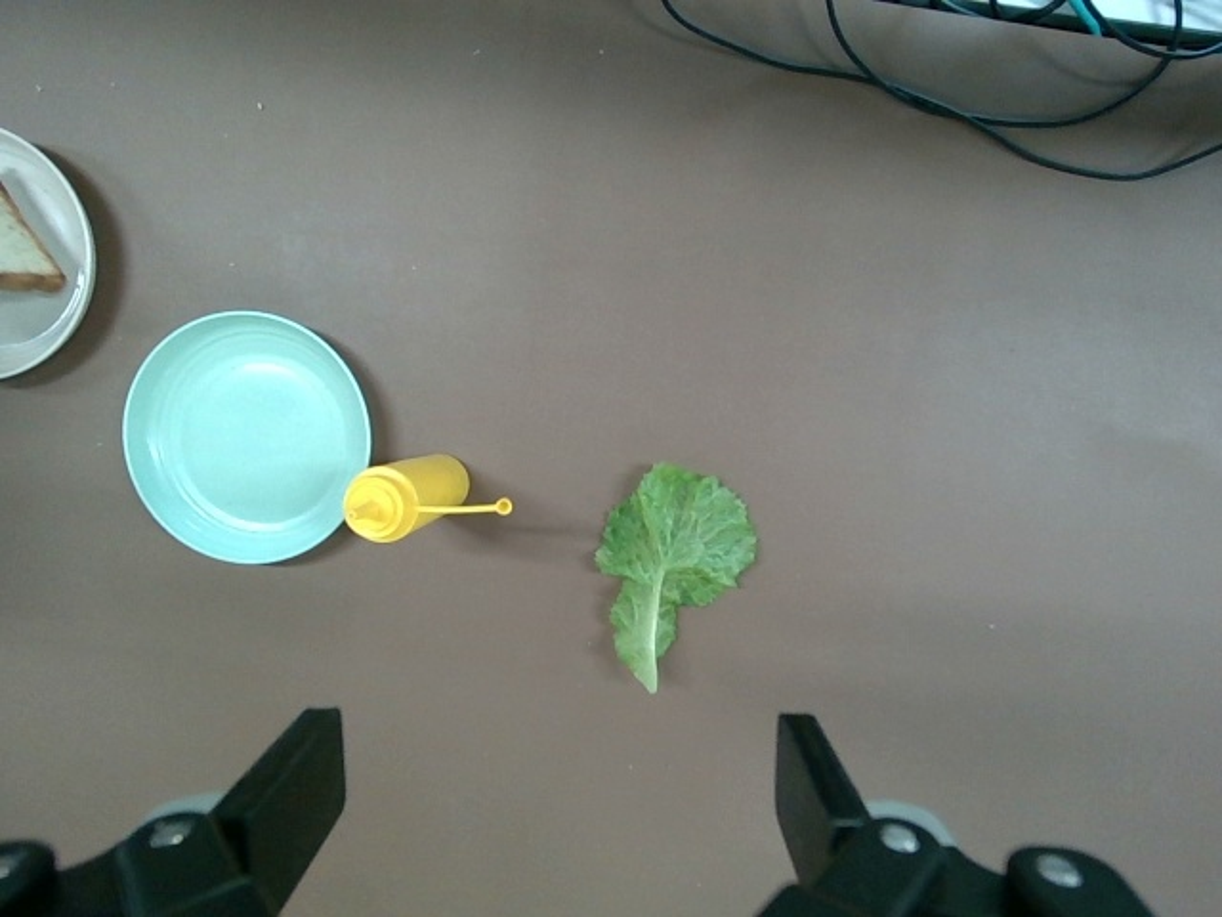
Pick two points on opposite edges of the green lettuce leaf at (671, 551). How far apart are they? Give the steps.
True size ≈ 14.0 cm
Opposite edges: (613, 627), (721, 486)
Apparent size = √((721 − 613)² + (627 − 486)²) = 178 px
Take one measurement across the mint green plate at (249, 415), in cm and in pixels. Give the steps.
True size ≈ 19.9 cm
Opposite edges: (192, 546), (297, 323)
Apparent size = √((297 − 192)² + (546 − 323)²) = 246 px
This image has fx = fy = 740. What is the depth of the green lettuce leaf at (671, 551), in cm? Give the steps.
Depth = focal length × true size / apparent size = 740 × 14.0 / 178 = 58.2 cm
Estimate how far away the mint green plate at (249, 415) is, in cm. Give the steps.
Depth = focal length × true size / apparent size = 740 × 19.9 / 246 = 59.9 cm
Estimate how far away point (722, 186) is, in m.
0.57
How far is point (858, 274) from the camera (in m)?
0.58
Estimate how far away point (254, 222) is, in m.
0.59
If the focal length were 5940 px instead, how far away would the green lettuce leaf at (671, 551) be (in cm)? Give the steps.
Depth = focal length × true size / apparent size = 5940 × 14.0 / 178 = 467.2 cm
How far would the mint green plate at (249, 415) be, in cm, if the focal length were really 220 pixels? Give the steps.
Depth = focal length × true size / apparent size = 220 × 19.9 / 246 = 17.8 cm
